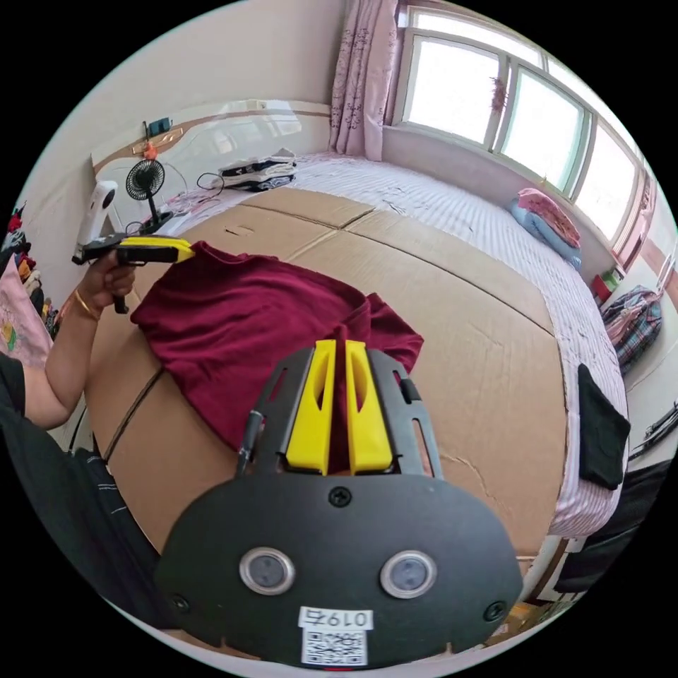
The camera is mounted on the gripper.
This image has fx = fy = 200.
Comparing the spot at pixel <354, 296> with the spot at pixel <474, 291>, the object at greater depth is the spot at pixel <474, 291>.
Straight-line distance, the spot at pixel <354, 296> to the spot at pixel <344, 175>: one thousand six hundred eighty-seven millimetres.
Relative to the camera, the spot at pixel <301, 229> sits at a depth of seven hundred fifteen millimetres.
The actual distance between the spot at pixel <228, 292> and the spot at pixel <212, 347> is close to one hundred sixty-four millimetres.
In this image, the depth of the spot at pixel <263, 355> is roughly three hundred seventy-six millimetres.
